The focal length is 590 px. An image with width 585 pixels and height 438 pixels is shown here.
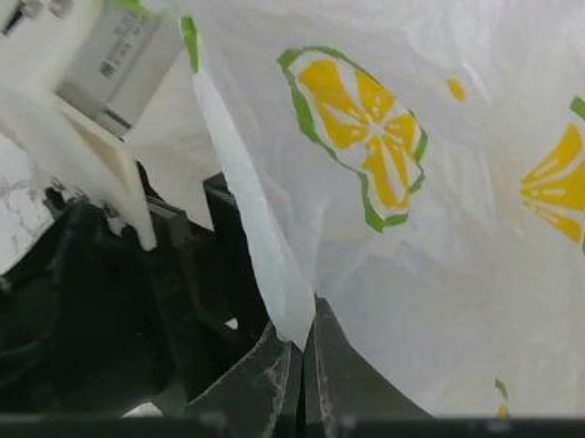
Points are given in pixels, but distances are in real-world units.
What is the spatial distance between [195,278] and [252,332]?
0.082 ft

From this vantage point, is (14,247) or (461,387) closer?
(461,387)

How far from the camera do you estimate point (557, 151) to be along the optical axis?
1.077 ft

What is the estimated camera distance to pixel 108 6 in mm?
151

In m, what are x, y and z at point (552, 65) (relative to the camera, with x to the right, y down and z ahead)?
(0.152, -0.090, 0.336)

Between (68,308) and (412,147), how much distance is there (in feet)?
0.646

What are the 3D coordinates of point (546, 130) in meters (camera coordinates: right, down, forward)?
(0.145, -0.050, 0.328)

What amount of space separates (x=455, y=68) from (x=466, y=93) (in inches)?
0.60

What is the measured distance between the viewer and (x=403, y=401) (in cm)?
8.3

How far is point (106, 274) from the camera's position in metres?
0.172

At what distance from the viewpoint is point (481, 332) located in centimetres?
30.6

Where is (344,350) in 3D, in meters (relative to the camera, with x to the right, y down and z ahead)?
(0.009, 0.024, 0.105)

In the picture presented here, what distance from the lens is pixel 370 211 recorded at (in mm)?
291

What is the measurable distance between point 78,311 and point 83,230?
0.077 feet

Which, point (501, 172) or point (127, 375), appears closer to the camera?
point (127, 375)

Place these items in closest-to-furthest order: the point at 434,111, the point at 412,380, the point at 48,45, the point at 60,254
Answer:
1. the point at 48,45
2. the point at 60,254
3. the point at 412,380
4. the point at 434,111

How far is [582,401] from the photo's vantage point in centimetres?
31.6

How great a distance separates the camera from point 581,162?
13.02 inches

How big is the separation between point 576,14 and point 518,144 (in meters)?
0.098

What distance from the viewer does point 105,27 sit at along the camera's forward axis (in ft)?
0.491

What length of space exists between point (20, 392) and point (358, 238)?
175mm

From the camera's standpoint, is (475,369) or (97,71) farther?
(475,369)

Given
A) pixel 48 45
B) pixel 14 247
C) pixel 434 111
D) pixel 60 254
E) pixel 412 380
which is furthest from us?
pixel 14 247
